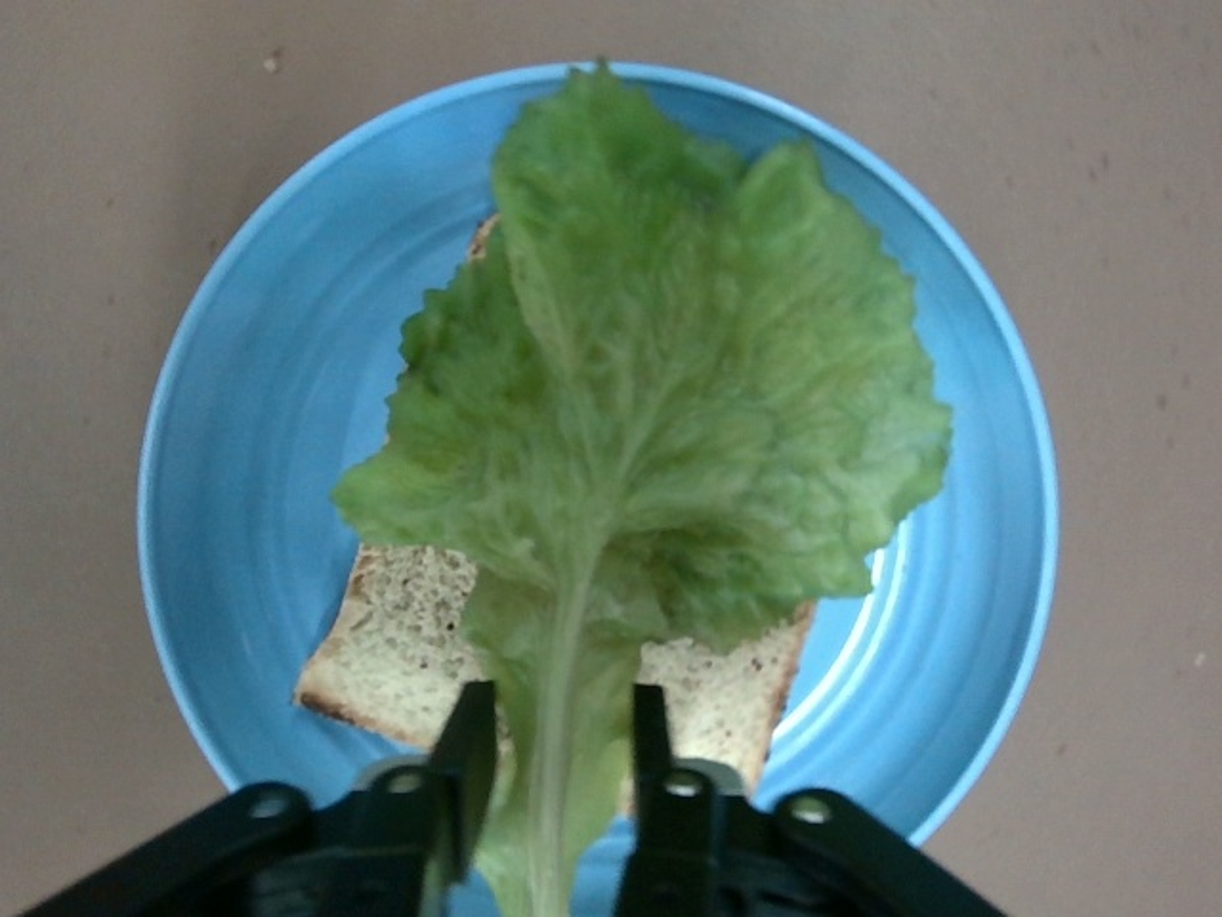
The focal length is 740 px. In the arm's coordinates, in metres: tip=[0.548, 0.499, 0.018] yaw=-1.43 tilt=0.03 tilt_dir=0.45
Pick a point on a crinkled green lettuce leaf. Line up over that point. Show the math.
Crinkled green lettuce leaf: pixel (650, 423)
Going straight down, the gripper lands at: (566, 730)
Error right in the picture ≈ 0.018 m
Error up in the picture ≈ 0.069 m
Picture right, in the arm's axes = (cos(yaw), sin(yaw)) = (cos(-1.43), sin(-1.43)) = (0.140, -0.990)
Picture up, in the arm's axes = (-sin(yaw), cos(yaw)) = (0.990, 0.140)
Move = error right · picture right + error up · picture up = 0.018 · (0.140, -0.990) + 0.069 · (0.990, 0.140) = (0.071, -0.008) m
New position = tip + move = (0.548, 0.499) + (0.071, -0.008) = (0.619, 0.491) m
Distance to move = √(0.071² + (-0.008)²) = 0.071 m
Already lined up (within 0.02 m)? 0.071 ≥ 0.02, so no
